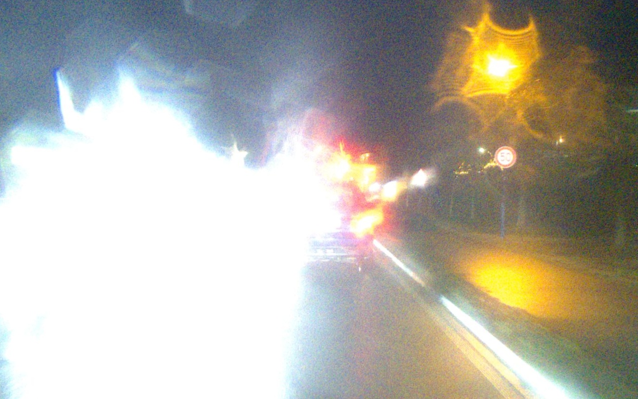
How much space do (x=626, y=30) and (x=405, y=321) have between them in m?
14.5

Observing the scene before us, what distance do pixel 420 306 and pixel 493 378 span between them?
13.9ft

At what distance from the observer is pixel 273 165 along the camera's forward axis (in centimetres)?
1369

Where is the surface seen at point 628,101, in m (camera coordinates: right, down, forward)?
(8.88, -2.69, 22.84)

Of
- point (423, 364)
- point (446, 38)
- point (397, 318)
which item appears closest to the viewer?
point (423, 364)

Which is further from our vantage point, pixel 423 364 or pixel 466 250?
pixel 466 250

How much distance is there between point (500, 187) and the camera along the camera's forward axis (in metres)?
23.7

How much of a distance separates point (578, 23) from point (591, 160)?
3.66 meters

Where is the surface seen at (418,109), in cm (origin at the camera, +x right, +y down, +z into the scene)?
(794, -682, 6370)

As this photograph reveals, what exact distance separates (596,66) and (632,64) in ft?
3.34

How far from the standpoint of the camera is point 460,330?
903 centimetres

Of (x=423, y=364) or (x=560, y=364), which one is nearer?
(x=560, y=364)

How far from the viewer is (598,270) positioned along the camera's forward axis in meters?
14.5

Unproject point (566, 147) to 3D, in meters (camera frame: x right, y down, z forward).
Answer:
(7.18, -1.43, 23.15)

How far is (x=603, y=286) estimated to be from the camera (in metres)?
12.0

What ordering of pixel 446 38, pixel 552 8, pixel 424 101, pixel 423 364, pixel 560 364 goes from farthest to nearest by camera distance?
pixel 424 101 → pixel 446 38 → pixel 552 8 → pixel 423 364 → pixel 560 364

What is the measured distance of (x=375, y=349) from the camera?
788cm

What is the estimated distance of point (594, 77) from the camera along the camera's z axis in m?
20.1

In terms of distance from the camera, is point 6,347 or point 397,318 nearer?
point 6,347

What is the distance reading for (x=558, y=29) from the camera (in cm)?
1947

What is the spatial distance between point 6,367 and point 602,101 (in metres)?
19.0

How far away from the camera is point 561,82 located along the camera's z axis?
2308cm

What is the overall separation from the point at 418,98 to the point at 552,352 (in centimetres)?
5770
